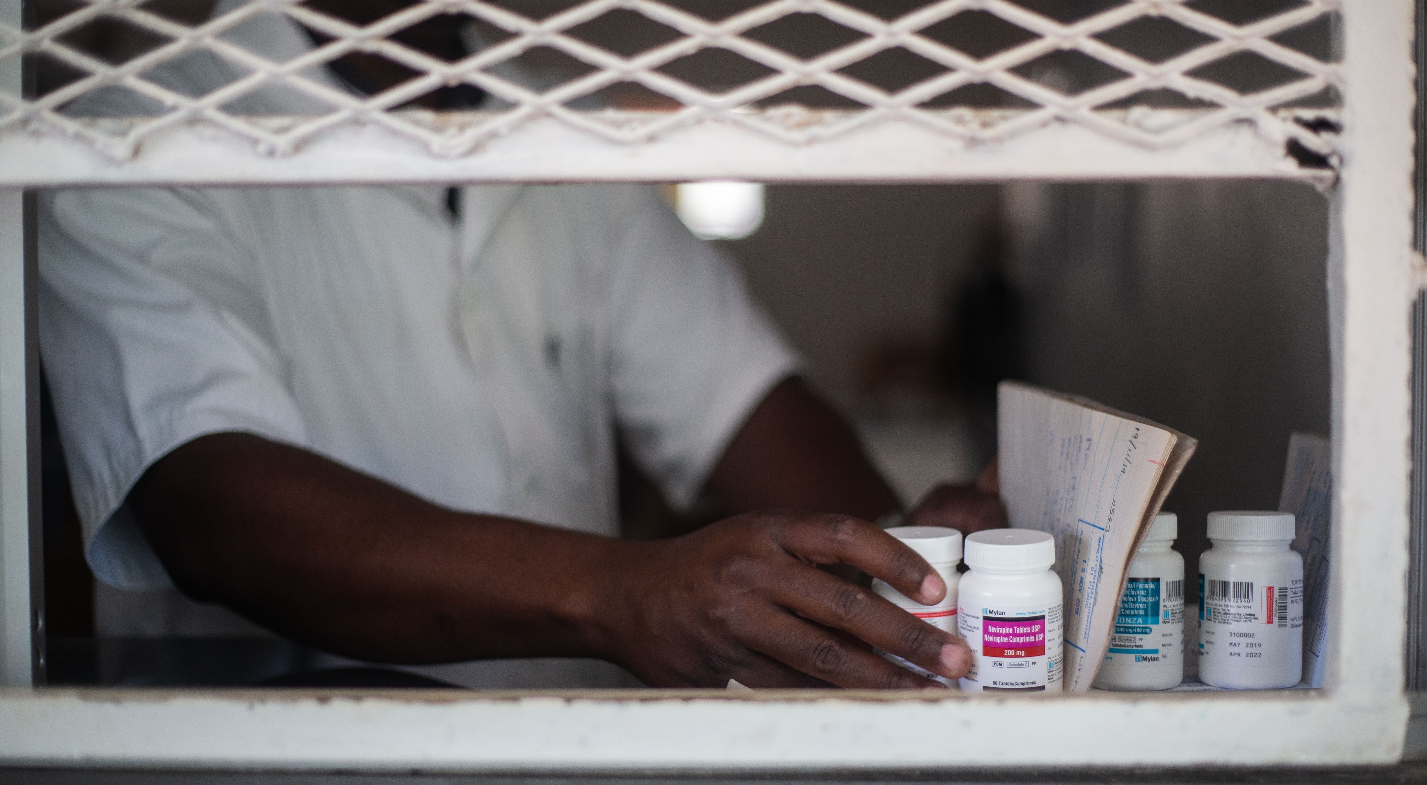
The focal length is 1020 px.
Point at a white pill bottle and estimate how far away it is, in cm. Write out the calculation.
Position in the image: (1250, 602)
Edge pixels: (1250, 511), (1250, 688)
Apparent span = 688 - 511 = 177 px
Physical span ~ 9.0 cm
Depth = focal length * physical span / apparent span = 1020 * 9.0 / 177 = 51.9 cm
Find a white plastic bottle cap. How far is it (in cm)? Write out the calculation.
Position in the image: (1011, 550)
Edge pixels: (966, 550), (1055, 550)
Apparent span = 1055 - 966 = 89 px
Physical span ~ 4.3 cm
Depth = focal length * physical span / apparent span = 1020 * 4.3 / 89 = 49.3 cm
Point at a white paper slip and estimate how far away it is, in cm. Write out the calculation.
Position in the image: (1083, 498)
Edge pixels: (1072, 395), (1089, 687)
Apparent span = sqrt((1089 - 1072)**2 + (687 - 395)**2) = 292 px
Physical span ~ 15.0 cm
Depth = focal length * physical span / apparent span = 1020 * 15.0 / 292 = 52.4 cm
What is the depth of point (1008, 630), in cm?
49.2
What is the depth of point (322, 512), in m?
0.654
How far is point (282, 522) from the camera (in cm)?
65.9
